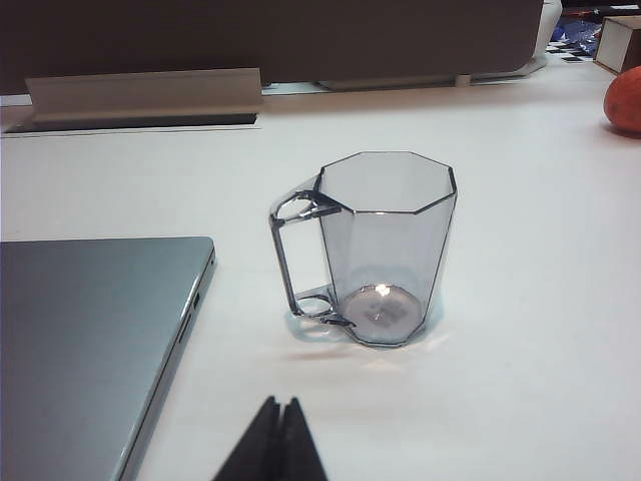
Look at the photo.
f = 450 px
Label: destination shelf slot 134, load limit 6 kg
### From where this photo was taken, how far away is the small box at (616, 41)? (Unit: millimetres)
About 746 mm.

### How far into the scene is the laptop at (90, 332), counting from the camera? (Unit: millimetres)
I'd estimate 288 mm.

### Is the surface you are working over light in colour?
Yes, it is whitish.

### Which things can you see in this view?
A clear cup, a closed laptop, a round reddish-orange object, a box and a checkered pattern

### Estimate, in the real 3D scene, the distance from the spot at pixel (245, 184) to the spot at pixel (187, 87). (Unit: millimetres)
Best guess: 309 mm.

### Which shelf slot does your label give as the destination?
Slot 134

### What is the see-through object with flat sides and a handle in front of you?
It is a clear cup.

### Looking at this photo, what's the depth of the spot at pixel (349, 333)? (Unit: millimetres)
The camera is 299 mm from the spot at pixel (349, 333).

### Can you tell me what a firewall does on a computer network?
It filters network traffic and blocks connections that aren't allowed.

